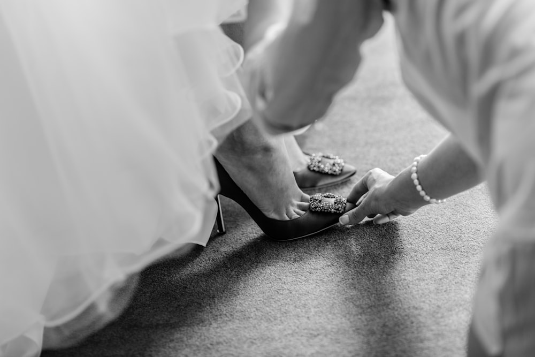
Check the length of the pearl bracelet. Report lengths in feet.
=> 0.2 feet
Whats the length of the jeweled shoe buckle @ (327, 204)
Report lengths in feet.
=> 0.2 feet
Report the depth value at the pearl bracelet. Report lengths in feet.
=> 3.7 feet
